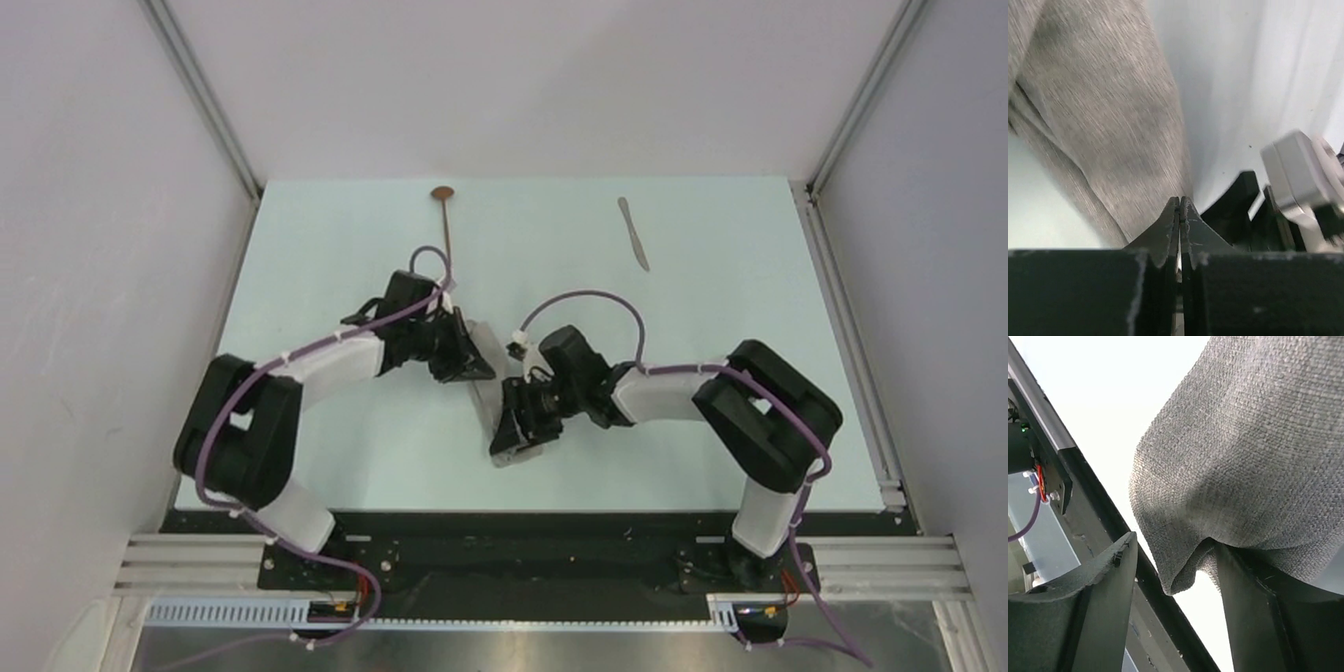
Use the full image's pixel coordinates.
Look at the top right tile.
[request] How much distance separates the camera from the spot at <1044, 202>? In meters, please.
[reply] 0.160 meters
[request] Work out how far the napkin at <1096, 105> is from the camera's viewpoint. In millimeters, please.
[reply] 129 millimeters
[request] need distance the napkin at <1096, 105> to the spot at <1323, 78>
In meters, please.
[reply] 0.358 meters
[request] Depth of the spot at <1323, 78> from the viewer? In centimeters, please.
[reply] 37.3 centimeters
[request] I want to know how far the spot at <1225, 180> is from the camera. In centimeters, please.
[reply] 30.2 centimeters
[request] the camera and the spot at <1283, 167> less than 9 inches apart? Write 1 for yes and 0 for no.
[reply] 1
